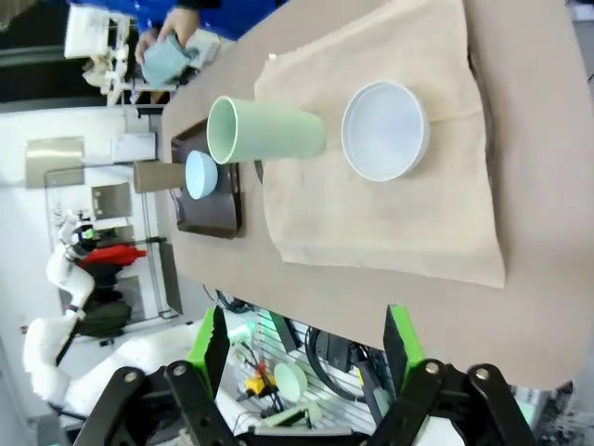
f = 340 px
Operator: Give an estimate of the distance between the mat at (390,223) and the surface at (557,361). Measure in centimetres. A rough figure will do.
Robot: Approx. 27 cm
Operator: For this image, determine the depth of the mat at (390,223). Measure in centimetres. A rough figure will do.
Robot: Approx. 42 cm
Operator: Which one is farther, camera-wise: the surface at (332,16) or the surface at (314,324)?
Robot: The surface at (314,324)
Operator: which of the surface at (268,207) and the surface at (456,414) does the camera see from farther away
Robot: The surface at (268,207)
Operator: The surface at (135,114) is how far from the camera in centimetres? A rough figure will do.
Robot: Approx. 371 cm
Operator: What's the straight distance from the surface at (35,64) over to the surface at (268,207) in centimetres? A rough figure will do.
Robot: Approx. 422 cm
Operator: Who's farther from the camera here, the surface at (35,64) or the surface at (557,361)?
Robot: The surface at (35,64)
